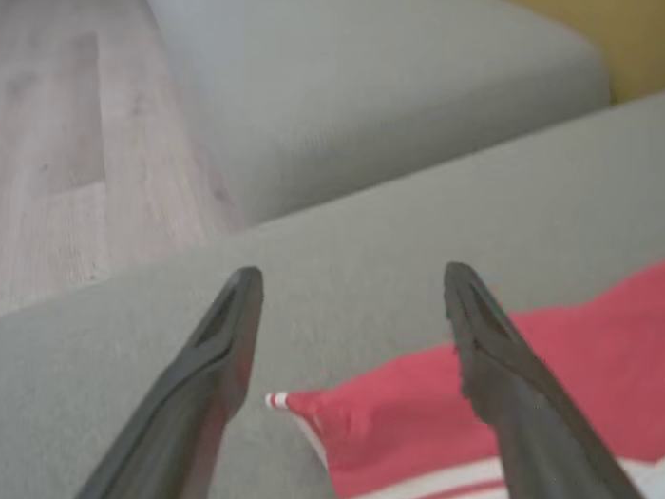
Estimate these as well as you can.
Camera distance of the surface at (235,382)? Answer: The depth is 8.5 cm.
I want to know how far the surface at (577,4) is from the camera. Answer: It's 73.1 cm away.
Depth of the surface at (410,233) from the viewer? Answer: Estimated at 35.0 cm.
